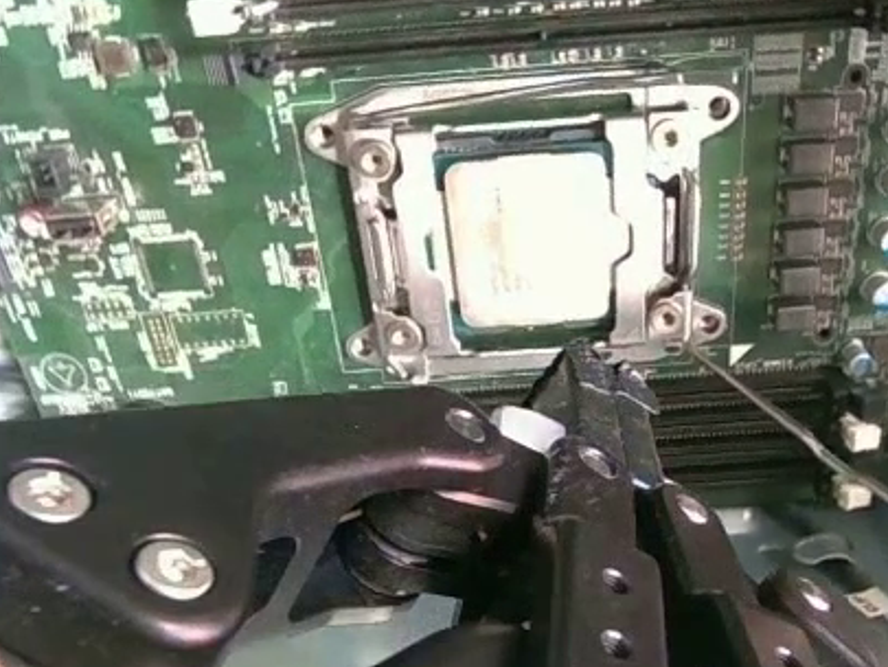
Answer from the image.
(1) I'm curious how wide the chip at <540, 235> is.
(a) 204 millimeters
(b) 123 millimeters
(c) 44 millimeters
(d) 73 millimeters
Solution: c
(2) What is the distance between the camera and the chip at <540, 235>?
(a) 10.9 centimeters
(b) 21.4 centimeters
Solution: b
